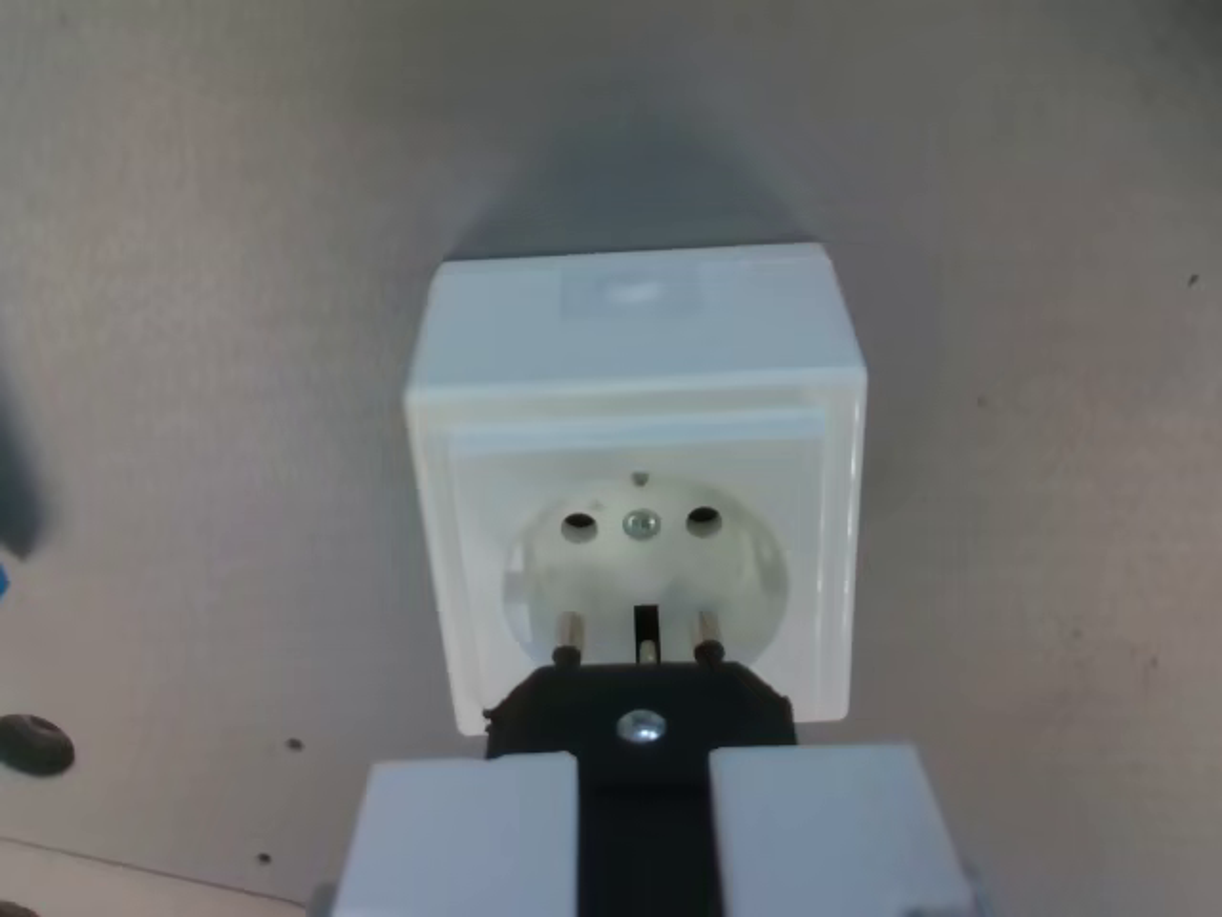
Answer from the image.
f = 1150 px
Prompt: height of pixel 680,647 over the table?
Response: Approx. 1.5 in.

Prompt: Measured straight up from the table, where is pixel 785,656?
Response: Approx. 2.0 in.

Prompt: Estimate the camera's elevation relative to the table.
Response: Approx. 7.1 in.

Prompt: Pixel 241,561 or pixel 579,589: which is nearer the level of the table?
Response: Pixel 241,561.

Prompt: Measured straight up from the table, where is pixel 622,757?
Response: Approx. 3.8 in.

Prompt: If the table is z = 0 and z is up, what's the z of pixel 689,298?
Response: Approx. 0.8 in.

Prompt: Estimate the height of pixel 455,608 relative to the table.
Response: Approx. 1.9 in.

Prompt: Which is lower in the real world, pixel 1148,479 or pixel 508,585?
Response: Pixel 1148,479.

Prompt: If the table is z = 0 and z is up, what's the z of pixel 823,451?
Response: Approx. 1.9 in.

